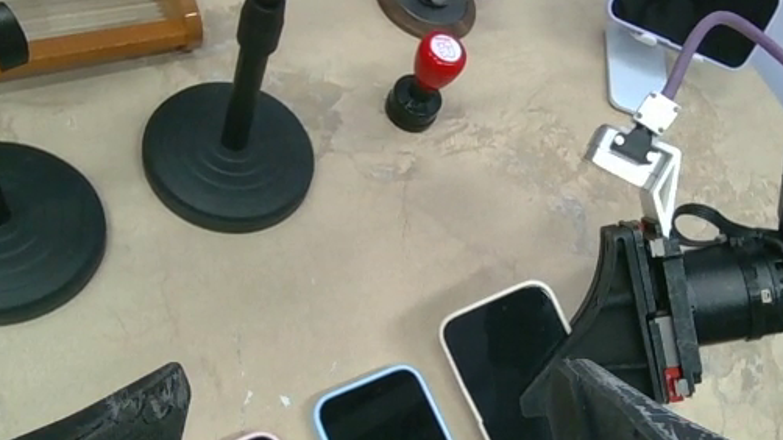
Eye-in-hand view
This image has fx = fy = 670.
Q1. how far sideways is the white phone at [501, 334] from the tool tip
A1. Right by 6.6 cm.

